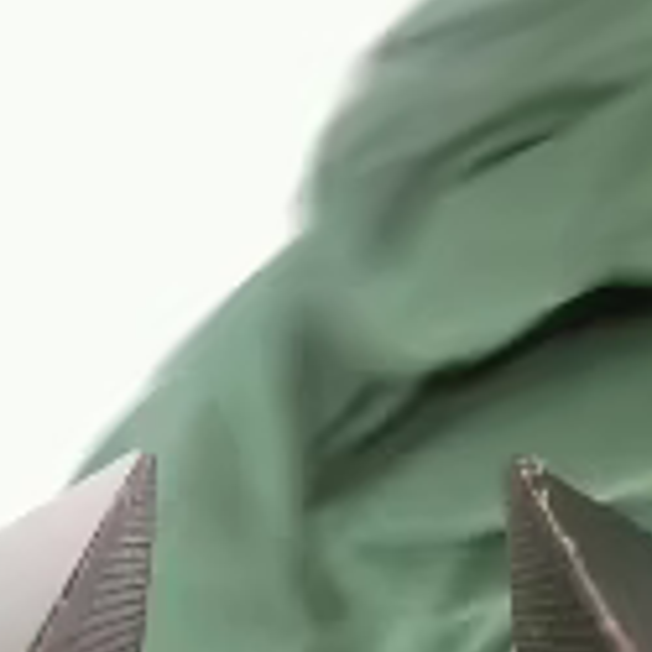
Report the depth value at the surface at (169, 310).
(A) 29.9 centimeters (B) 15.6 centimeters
(A) 29.9 centimeters
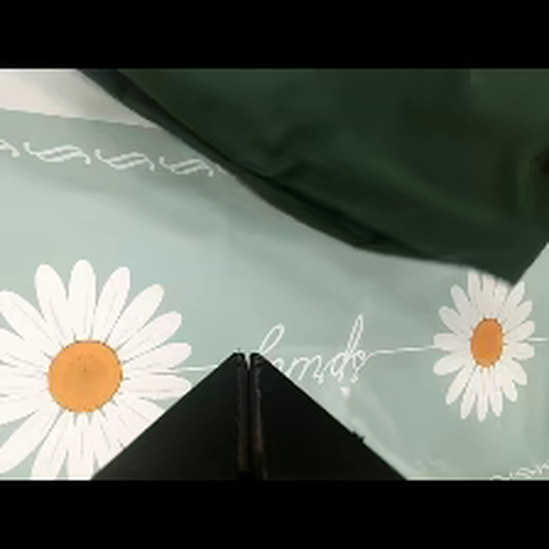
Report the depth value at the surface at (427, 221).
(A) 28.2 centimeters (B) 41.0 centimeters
(B) 41.0 centimeters
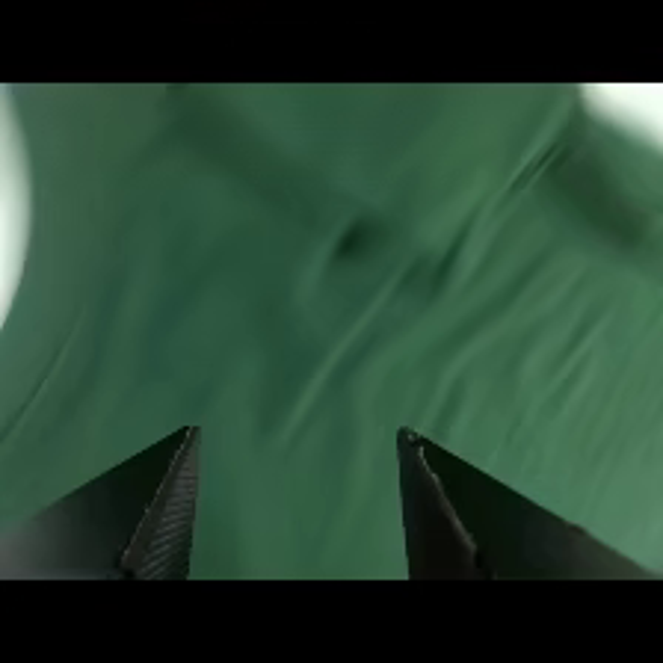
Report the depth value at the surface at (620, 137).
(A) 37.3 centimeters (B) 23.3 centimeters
(A) 37.3 centimeters
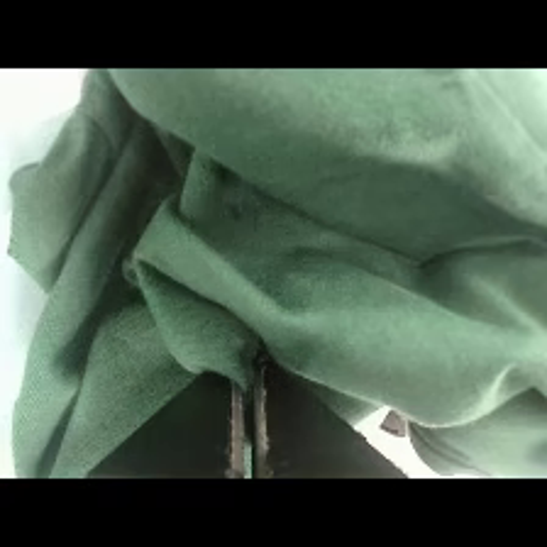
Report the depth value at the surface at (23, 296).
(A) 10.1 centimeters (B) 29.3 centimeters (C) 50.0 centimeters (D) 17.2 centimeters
(D) 17.2 centimeters
